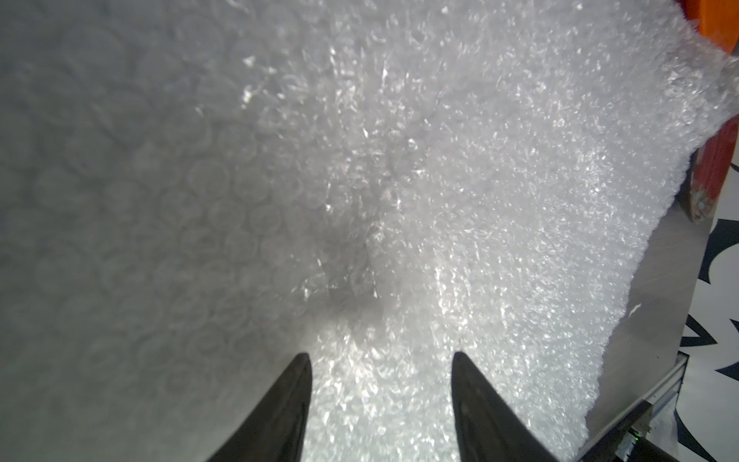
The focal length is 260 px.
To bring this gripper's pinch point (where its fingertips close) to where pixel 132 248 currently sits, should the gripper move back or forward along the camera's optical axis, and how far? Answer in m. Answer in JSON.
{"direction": "back", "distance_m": 0.021}

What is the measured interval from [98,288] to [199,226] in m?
0.029

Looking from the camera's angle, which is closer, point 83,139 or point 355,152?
point 83,139

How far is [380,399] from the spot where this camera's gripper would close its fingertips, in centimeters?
4.7

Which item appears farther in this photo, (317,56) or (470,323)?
(470,323)

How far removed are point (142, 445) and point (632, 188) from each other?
33.2cm

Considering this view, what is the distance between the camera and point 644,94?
201mm

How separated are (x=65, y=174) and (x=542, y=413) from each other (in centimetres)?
28.2

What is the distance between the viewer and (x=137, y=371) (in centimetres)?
8.1

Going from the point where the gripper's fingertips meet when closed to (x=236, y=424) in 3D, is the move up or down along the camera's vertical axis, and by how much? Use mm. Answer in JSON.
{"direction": "down", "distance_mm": 21}

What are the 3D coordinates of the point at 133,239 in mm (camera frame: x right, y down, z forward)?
(-68, 4, 74)

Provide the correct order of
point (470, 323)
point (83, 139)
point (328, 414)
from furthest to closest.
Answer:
point (470, 323) > point (328, 414) > point (83, 139)

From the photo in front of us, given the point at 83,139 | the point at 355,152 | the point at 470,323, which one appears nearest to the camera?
the point at 83,139

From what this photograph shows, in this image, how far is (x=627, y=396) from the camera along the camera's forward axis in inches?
14.30

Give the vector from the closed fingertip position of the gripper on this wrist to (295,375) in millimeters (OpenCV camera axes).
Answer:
(-24, -6, -14)

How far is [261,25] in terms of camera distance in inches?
3.00

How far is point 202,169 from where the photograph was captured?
0.078m

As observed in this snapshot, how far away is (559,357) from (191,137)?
256 millimetres

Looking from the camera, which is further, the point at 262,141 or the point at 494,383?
the point at 494,383

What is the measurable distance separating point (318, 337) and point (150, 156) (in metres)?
0.082

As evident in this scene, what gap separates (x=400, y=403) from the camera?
13.6 cm

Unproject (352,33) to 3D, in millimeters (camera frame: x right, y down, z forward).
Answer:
(-6, -60, 87)

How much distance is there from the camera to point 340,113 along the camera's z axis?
91 mm

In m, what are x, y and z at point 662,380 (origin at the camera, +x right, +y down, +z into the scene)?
(0.506, 0.252, 0.447)

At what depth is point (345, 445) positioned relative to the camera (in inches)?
4.92

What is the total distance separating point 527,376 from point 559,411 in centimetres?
6.2

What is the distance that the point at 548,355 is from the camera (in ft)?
0.612
